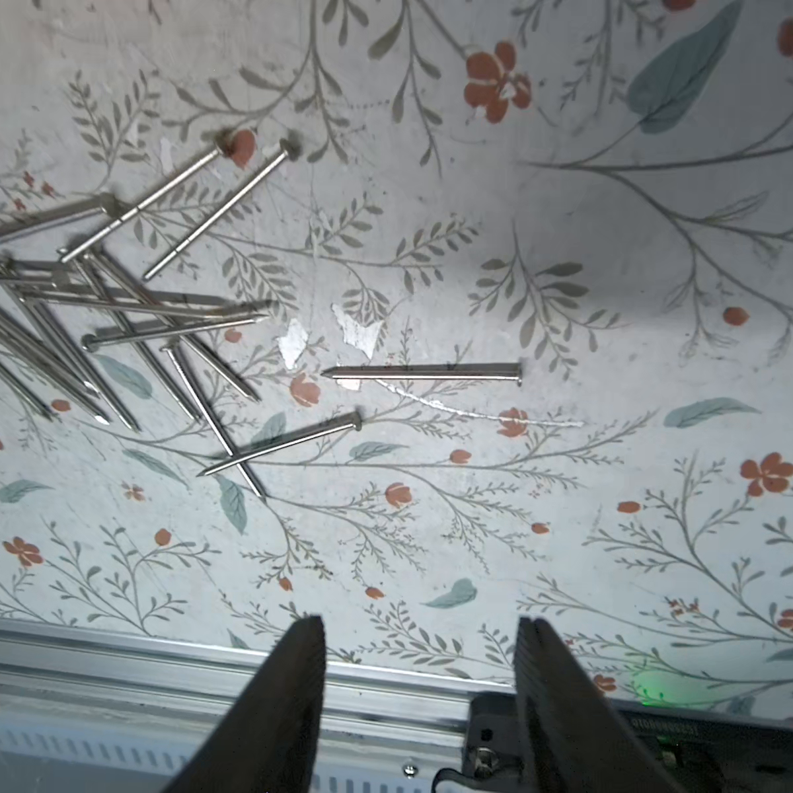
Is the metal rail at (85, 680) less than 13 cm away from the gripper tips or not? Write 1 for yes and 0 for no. 0
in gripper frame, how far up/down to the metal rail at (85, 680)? 17.8 cm down
